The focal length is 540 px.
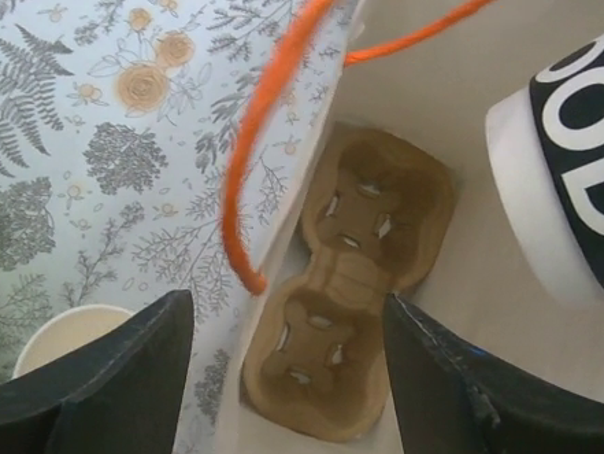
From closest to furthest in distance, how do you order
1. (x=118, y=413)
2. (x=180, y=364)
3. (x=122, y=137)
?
(x=118, y=413)
(x=180, y=364)
(x=122, y=137)

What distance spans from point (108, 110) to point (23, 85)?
69 mm

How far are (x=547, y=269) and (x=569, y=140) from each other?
0.03 m

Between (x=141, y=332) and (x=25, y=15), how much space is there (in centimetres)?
41.5

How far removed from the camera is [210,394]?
15.60 inches

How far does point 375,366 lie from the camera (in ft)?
1.24

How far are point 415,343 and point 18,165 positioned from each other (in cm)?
38.9

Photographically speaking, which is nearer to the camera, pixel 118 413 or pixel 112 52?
pixel 118 413

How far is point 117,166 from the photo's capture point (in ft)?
1.36

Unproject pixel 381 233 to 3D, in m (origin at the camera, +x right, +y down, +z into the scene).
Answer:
(0.061, 0.005, 0.415)

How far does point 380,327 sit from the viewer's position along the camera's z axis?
0.38m

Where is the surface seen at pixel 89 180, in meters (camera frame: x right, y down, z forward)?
(-0.164, -0.036, 0.411)

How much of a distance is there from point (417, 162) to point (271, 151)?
11.4 cm

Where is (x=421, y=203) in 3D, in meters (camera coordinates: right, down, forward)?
(0.088, -0.017, 0.402)

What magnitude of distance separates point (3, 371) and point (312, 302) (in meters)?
0.23

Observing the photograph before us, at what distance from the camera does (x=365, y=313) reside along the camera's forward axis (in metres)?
0.38

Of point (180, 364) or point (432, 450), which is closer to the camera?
point (432, 450)

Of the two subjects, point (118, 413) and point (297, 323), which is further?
point (297, 323)

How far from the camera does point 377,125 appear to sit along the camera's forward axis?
39.0 cm

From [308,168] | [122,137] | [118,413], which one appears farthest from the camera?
[122,137]

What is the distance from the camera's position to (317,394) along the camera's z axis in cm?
38.6

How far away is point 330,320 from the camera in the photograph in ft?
1.31

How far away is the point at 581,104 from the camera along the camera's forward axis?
0.12 m
